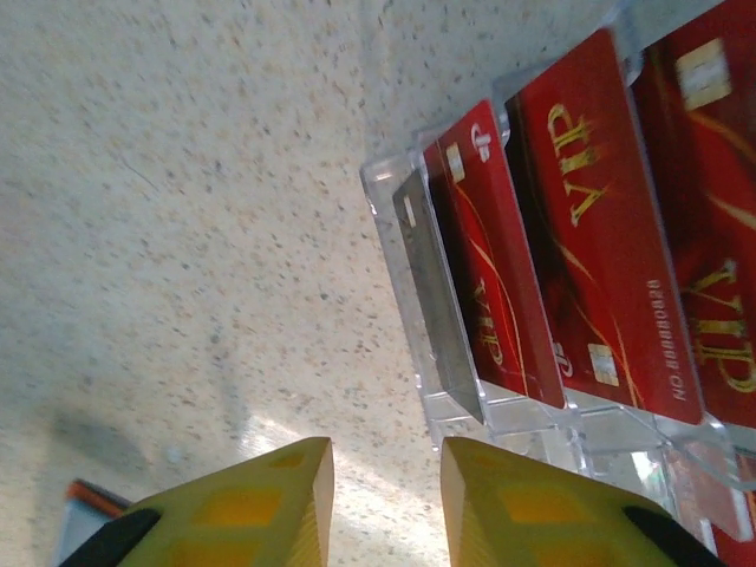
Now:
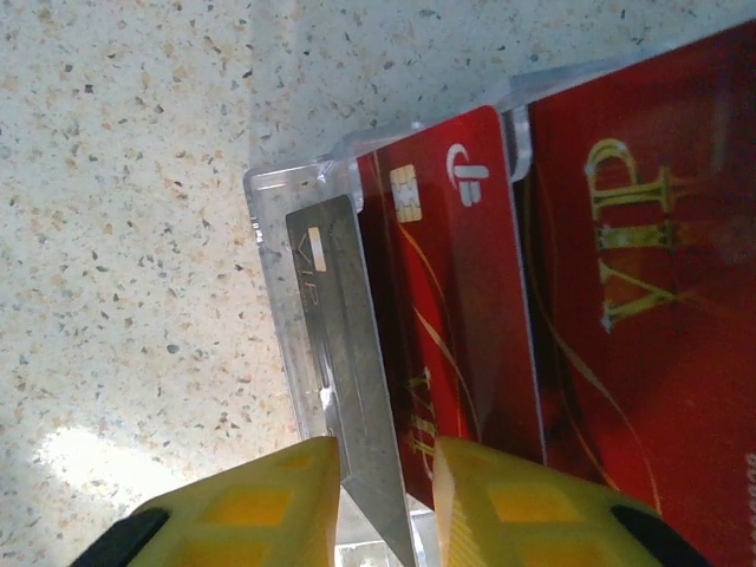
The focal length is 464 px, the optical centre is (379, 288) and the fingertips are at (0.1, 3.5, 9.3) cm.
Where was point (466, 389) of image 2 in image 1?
[504, 289]
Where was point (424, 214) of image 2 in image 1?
[466, 173]
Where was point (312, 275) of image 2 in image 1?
[410, 234]
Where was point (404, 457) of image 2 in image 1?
[477, 354]
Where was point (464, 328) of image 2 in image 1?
[498, 248]
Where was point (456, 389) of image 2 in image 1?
[499, 290]
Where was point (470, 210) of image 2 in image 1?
[486, 165]
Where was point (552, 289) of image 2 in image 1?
[546, 208]
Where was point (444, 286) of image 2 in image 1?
[484, 221]
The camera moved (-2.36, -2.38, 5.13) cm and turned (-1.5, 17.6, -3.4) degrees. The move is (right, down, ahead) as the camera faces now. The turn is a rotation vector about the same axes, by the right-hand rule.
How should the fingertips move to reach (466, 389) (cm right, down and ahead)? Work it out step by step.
Match in image 1: (504, 289)
Lens distortion: small
Without the rotation = (504, 289) rotated by (1.5, -17.6, 3.4) degrees = (359, 280)
Shift in y = 280 - 389 = -109 px
Pixels from centre = 280 - 288 = -8 px
Depth = (focal length * move down - pixels from centre * move ahead) / shift = (464 * (-2.38) - (-8) * 5.13) / (-109) = (-1104.32 - (-41.04)) / (-109) = -1063.28 / (-109) = 9.8 cm
Right of the camera = (x - centre x) * depth / focal length = (466 - 379) * 9.8 / 464 = 1.8 cm
Down from the camera = (y - centre y) * depth / focal length = (389 - 288) * 9.8 / 464 = 2.1 cm
Offset = (right, down, depth) - fingertips = (1.8, 2.1, 9.8) - (0.1, 3.5, 9.3) = (1.7, -1.4, 0.5) cm
Would closing now pinch that exact spot? maybe
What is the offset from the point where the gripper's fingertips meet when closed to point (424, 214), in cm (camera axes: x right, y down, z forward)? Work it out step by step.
Match in image 1: (466, 173)
Lens distortion: small
Without the rotation = (466, 173) rotated by (1.5, -17.6, 3.4) degrees = (329, 163)
Shift in x = 329 - 424 = -95 px
Pixels from centre = 329 - 379 = -50 px
Depth = (focal length * move right - pixels from centre * move ahead) / shift = (464 * (-2.36) - (-50) * 5.13) / (-95) = (-1095.04 - (-256.5)) / (-95) = -838.54 / (-95) = 8.8 cm
Right of the camera = (x - centre x) * depth / focal length = (424 - 379) * 8.8 / 464 = 0.9 cm
Down from the camera = (y - centre y) * depth / focal length = (214 - 288) * 8.8 / 464 = -1.4 cm
Offset = (right, down, depth) - fingertips = (0.9, -1.4, 8.8) - (0.1, 3.5, 9.3) = (0.8, -4.9, -0.5) cm
Would closing now pinch that exact spot? no
